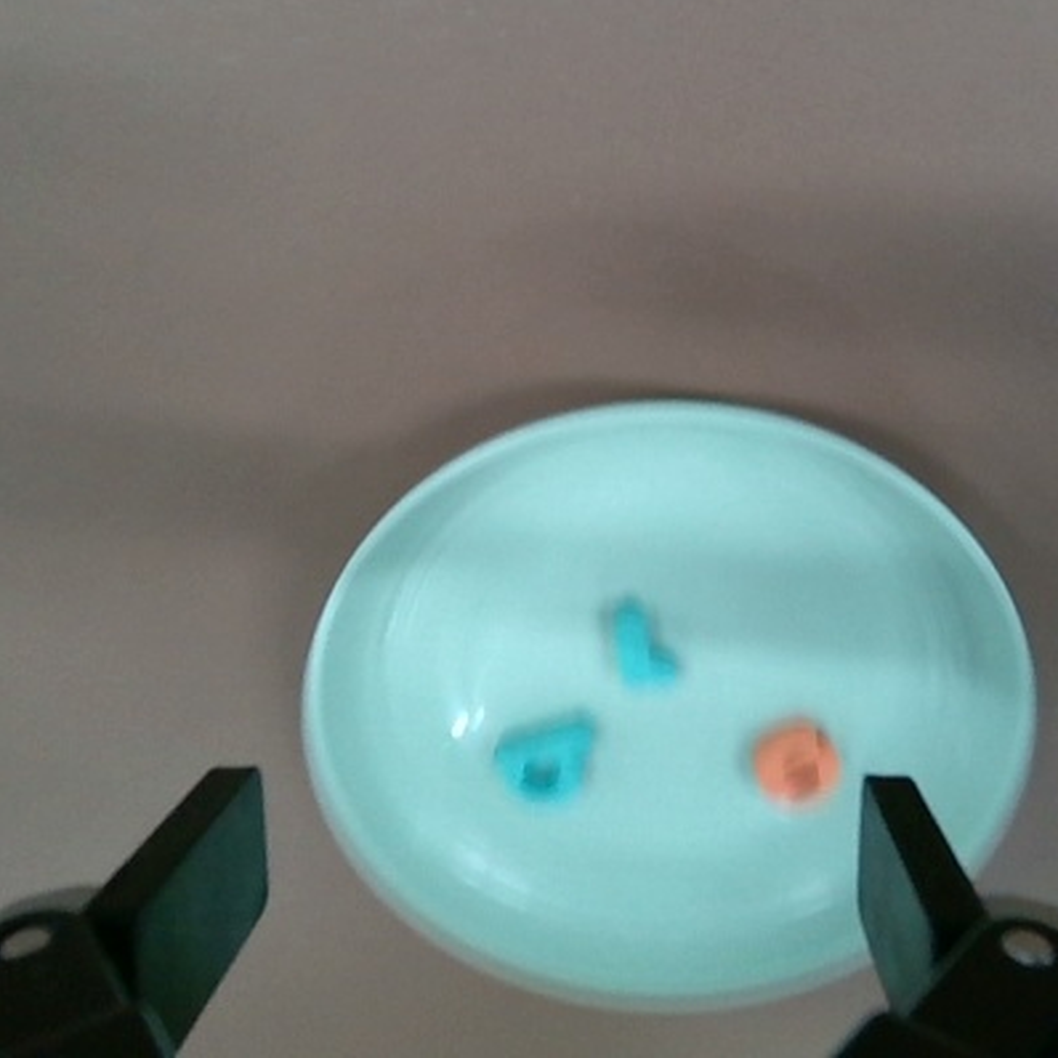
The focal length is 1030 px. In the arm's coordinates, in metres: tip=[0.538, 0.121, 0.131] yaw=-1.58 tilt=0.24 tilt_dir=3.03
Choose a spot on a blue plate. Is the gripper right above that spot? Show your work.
Blue plate: pixel (564, 639)
Going straight down, the gripper lands at: (604, 486)
Gap right in the picture ≈ -0.013 m
Gap up in the picture ≈ -0.049 m
Picture right, in the arm's axes = (cos(yaw), sin(yaw)) = (cos(-1.58), sin(-1.58)) = (-0.009, -1.000)
Picture up, in the arm's axes = (-sin(yaw), cos(yaw)) = (1.000, -0.009)
Move = gap right × picture right + gap up × picture up = -0.013 × (-0.009, -1.000) + (-0.049) × (1.000, -0.009) = (-0.049, 0.013) m
Goal = tip + move = (0.538, 0.121) + (-0.049, 0.013) = (0.489, 0.134) m
Length of the move = √((-0.049)² + 0.013²) = 0.051 m
Lined up (within 0.02 m)? 0.051 ≥ 0.02, so no
